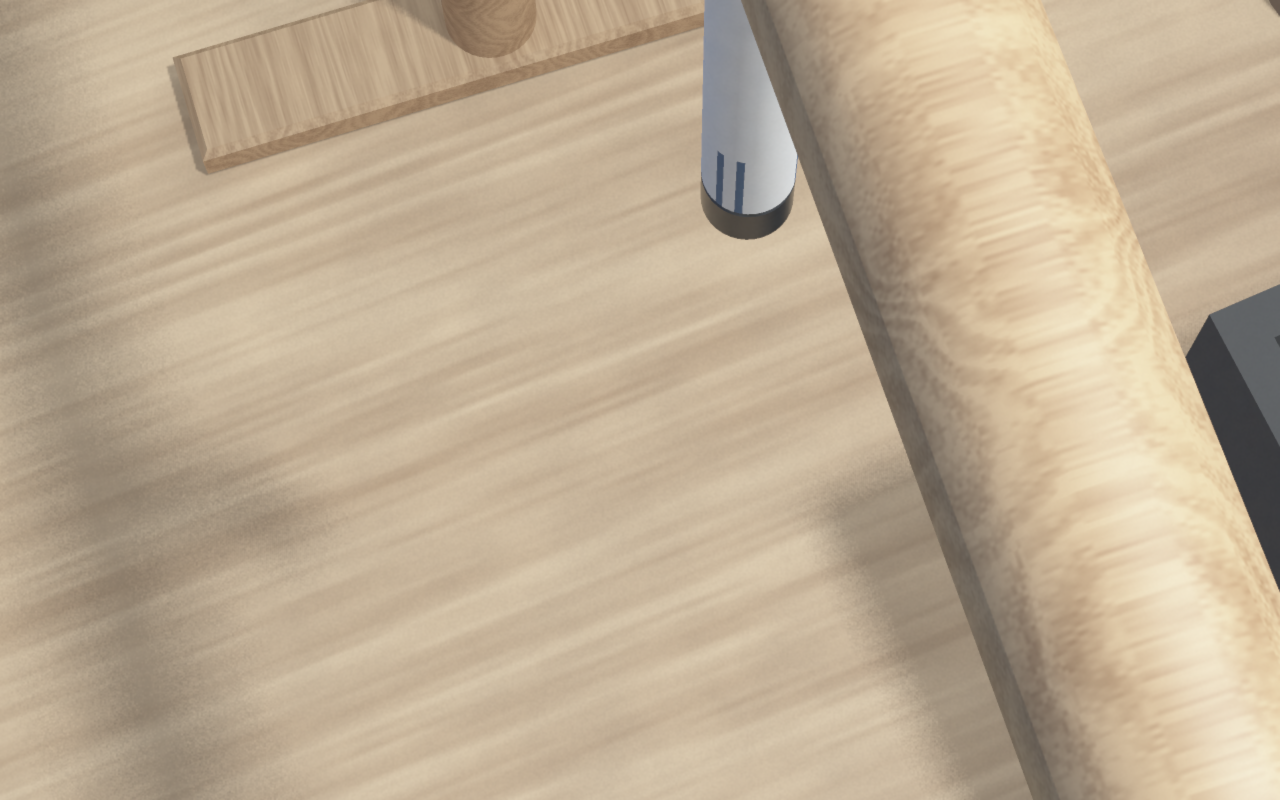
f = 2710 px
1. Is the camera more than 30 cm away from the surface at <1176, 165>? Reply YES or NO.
YES
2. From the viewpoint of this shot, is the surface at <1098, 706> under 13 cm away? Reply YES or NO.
NO
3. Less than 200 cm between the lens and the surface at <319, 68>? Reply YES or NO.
YES
